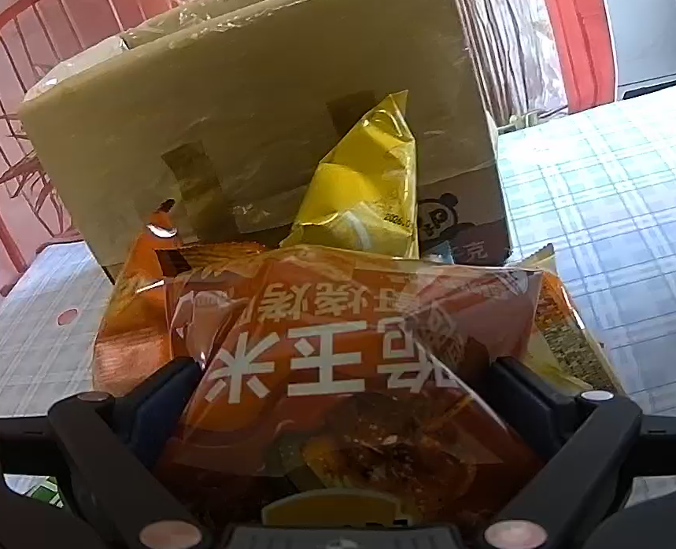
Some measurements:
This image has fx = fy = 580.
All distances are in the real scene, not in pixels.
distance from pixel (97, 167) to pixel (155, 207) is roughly 5 cm
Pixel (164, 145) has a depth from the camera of 36 cm.
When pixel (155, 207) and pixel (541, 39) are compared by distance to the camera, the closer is pixel (155, 207).
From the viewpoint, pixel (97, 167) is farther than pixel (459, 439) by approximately 27 cm.
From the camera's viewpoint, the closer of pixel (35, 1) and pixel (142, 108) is pixel (142, 108).
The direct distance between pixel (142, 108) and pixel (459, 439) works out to 31 cm.
